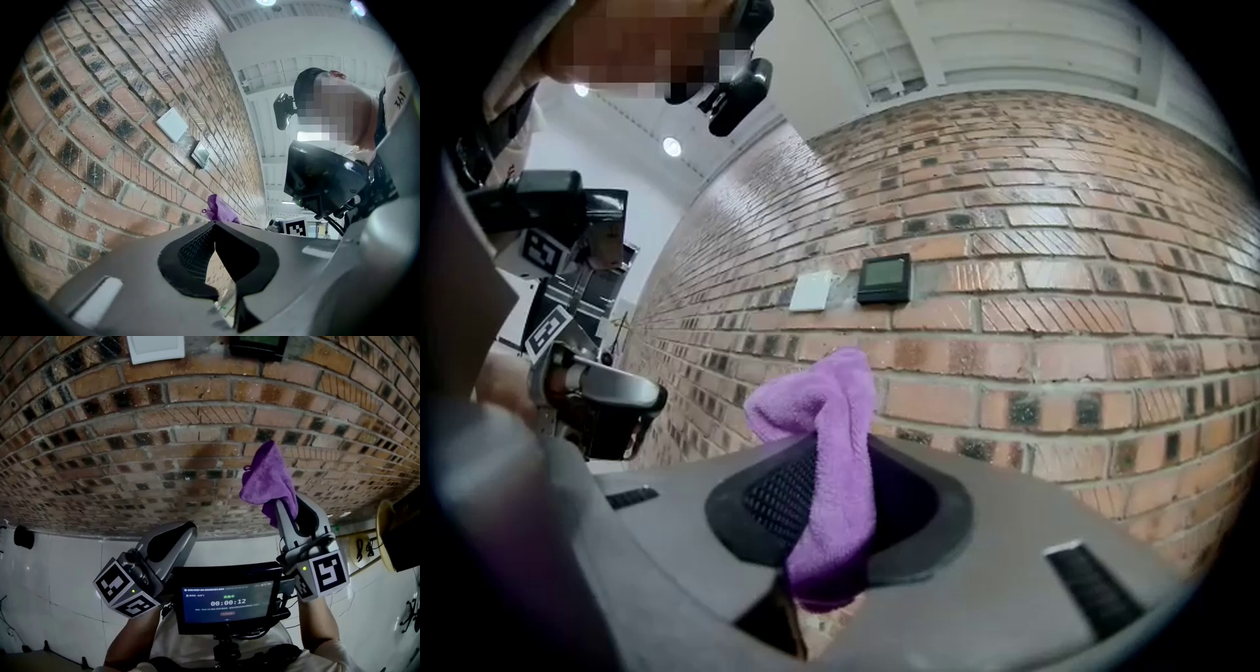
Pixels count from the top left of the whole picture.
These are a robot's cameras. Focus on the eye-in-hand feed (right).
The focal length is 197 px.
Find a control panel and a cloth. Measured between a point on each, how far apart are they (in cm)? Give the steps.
Control panel: at (885, 279), depth ≈ 31.2 cm
Cloth: at (833, 455), depth ≈ 9.3 cm
Offset across the image ≈ 17.1 cm
Depth offset = 31.2 - 9.3 = 21.9 cm
Distance = sqrt(offset across the image^2 + depth offset^2) = sqrt(17.1^2 + 21.9^2) = 27.8 cm
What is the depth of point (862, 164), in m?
0.492
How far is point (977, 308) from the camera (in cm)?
24.0
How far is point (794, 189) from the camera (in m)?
0.658
